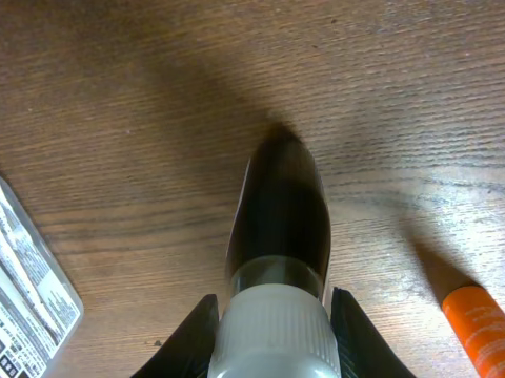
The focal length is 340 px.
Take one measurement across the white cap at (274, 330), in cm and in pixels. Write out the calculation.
Real span ~ 2.7 cm
Endpoints: (218, 330), (331, 330)
Span in pixels = 331 - 218 = 113 px
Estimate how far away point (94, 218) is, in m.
0.188
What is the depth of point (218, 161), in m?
0.171
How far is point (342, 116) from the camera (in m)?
0.159
